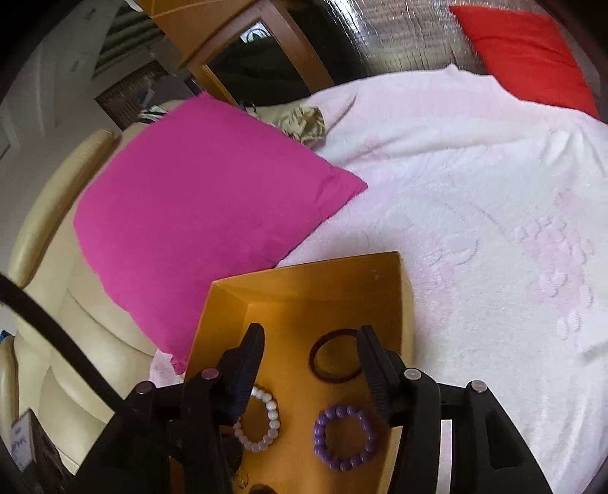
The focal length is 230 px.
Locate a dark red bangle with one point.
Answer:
(334, 355)

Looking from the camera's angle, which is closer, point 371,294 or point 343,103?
point 371,294

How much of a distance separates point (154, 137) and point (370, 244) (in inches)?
14.06

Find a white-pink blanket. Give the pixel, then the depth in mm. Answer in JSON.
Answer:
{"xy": [475, 213], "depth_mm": 195}

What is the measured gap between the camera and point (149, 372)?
12.27 inches

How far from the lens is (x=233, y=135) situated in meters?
0.282

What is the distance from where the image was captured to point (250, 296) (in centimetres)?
25.6

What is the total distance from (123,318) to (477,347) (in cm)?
48.0

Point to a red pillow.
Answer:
(528,53)

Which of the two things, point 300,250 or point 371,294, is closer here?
point 371,294

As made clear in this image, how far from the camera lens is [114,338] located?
0.292 m

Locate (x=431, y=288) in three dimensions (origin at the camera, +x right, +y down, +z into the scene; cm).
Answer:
(10.7, 1.8, 18.2)

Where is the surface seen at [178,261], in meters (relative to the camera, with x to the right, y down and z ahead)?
(-0.151, -0.007, 0.244)

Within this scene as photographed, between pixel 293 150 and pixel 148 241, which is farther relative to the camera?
pixel 293 150

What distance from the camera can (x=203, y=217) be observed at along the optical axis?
25.3 cm

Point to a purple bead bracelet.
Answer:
[344, 437]

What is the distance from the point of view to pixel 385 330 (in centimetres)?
17.9

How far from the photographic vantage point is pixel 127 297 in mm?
239

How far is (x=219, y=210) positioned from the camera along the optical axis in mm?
258

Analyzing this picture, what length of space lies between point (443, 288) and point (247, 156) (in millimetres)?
274

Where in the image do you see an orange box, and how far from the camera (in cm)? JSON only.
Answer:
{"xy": [304, 281], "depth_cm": 20.2}

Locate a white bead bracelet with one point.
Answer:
(262, 420)

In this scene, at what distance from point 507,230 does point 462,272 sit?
7.2cm
